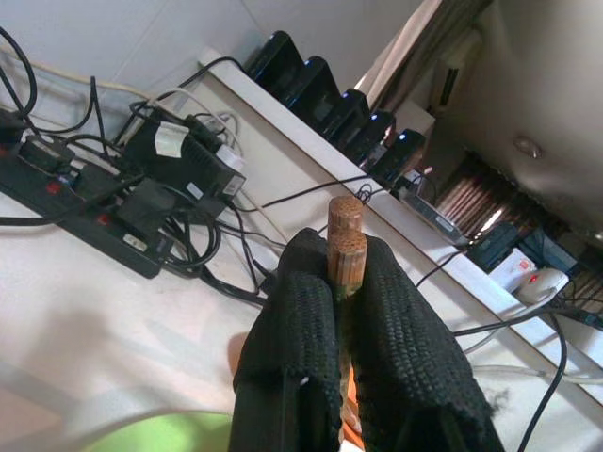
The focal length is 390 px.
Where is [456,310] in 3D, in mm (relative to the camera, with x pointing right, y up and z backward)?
(239, -132, -591)

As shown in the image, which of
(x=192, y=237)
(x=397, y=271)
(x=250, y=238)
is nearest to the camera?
(x=397, y=271)

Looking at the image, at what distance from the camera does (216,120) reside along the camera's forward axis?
2.148ft

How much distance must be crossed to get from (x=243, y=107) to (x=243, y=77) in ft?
0.173

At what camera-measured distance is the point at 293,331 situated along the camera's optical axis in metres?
0.062

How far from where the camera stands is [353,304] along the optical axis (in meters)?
0.077

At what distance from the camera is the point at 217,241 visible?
1.570 ft

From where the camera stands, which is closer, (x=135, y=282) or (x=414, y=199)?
(x=135, y=282)

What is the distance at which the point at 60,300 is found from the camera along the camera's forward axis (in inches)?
11.59

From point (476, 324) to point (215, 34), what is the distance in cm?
66.1

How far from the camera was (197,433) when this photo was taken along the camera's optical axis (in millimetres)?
254

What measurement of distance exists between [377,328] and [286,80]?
0.712 m

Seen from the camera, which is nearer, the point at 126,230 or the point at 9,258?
the point at 9,258

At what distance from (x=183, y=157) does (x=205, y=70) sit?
8.55 inches

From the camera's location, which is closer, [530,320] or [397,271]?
[397,271]

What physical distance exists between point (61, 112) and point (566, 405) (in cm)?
83.4

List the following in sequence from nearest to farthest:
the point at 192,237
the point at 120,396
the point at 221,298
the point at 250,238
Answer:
the point at 120,396 < the point at 221,298 < the point at 192,237 < the point at 250,238

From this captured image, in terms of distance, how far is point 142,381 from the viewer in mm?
283

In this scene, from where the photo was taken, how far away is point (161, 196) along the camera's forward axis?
0.411 meters

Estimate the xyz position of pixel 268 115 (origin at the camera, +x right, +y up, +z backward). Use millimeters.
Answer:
(-60, 194, -664)

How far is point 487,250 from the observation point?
621 mm

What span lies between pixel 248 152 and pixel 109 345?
0.462 m

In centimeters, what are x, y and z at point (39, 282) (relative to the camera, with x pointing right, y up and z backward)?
(-20.5, -4.4, -29.3)
